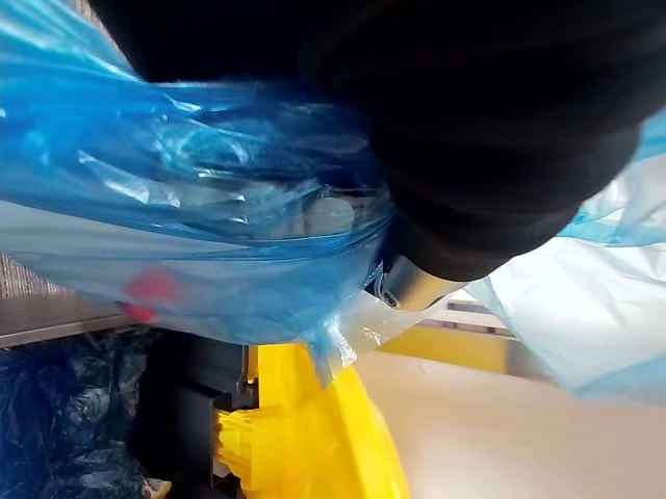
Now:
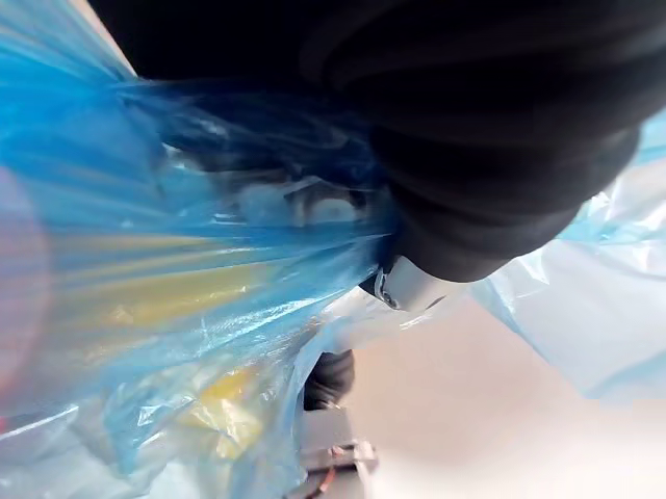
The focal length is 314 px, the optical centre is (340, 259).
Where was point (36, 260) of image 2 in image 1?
out of view
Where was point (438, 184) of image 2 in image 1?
on the gripper
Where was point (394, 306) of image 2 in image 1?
on the gripper
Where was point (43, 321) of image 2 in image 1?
out of view
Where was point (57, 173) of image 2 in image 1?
out of view
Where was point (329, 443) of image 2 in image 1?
out of view
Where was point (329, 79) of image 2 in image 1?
on the gripper
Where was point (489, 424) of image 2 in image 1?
out of view
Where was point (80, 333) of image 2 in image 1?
out of view
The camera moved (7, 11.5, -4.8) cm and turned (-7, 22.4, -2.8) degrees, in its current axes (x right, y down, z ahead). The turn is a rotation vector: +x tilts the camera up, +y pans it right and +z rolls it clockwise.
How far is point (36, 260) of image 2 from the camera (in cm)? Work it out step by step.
Match in image 1: out of view, so can't triangulate
Depth ≈ 13.0 cm
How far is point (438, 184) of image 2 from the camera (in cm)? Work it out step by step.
Match in image 1: it moves with the camera, so can't triangulate
Depth ≈ 6.6 cm
